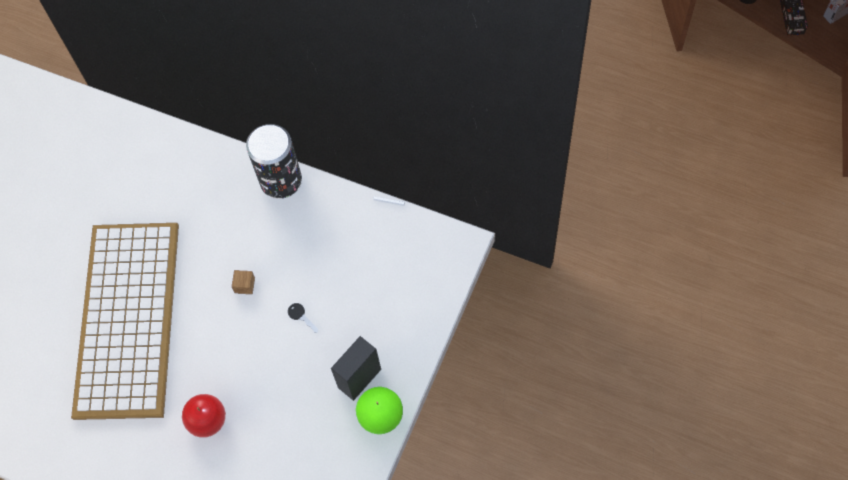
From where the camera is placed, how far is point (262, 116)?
263.3cm

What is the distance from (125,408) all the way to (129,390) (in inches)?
1.04

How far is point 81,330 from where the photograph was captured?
1.719 m

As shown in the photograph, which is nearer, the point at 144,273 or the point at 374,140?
the point at 144,273

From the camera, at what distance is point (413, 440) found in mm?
2582

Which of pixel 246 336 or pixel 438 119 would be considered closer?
pixel 246 336

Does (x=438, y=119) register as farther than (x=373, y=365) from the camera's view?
Yes

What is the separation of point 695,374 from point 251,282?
125.2 centimetres

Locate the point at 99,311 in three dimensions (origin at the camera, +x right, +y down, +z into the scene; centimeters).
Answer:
(-47.6, 10.5, 173.0)

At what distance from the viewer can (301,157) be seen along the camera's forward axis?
2748 mm

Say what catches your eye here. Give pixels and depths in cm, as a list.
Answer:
- key [300, 315]: 172.5 cm
- keyboard [126, 322]: 172.1 cm

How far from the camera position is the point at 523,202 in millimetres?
2481

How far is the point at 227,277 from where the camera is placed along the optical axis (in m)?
1.758

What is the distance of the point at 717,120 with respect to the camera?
9.431 feet

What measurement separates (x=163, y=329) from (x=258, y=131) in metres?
0.319

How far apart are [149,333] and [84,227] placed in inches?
8.50

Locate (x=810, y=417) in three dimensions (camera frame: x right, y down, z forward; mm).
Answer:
(840, 386, 2565)

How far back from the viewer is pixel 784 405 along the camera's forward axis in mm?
2578
